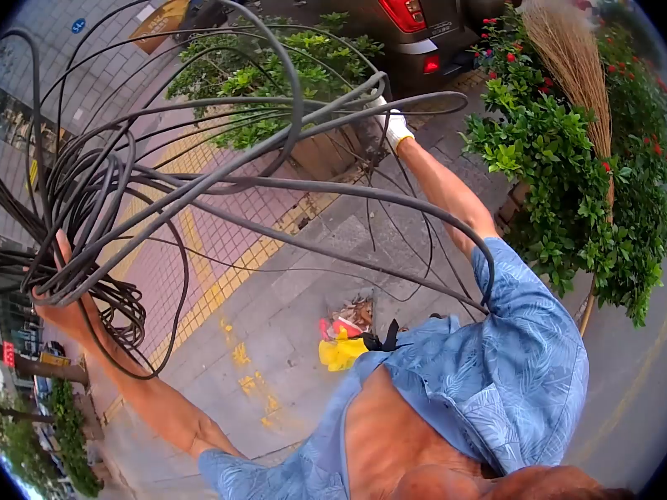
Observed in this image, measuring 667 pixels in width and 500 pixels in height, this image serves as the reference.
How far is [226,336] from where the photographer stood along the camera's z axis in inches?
75.15

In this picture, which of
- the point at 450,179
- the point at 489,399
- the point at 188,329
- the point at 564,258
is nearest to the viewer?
the point at 489,399

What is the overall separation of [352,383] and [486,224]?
0.33 m

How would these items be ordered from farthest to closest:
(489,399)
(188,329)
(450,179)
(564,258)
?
(188,329) > (564,258) > (450,179) > (489,399)

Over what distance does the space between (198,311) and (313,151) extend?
1747 mm

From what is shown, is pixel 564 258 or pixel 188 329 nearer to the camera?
pixel 564 258

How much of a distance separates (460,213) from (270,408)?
194.7 cm

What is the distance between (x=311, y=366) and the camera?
164.4cm

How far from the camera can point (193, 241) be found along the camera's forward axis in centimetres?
237.1

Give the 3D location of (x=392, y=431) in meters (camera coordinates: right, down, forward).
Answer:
(0.062, 0.187, 0.211)

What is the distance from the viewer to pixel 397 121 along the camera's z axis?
19.57 inches

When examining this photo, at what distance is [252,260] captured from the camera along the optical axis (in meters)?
1.97

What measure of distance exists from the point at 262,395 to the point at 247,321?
0.61 m

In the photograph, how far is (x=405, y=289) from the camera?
62.02 inches

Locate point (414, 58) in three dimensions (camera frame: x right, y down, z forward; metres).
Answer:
(0.502, -1.168, 1.187)

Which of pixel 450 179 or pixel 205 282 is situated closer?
pixel 450 179

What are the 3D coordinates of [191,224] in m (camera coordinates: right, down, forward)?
(-1.552, -0.283, 2.494)

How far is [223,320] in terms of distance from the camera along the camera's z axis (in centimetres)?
196.1

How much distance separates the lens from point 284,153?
0.499ft

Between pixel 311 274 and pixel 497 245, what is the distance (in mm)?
1604

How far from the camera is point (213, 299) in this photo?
209.5 cm

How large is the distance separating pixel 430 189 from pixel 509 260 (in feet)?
0.72
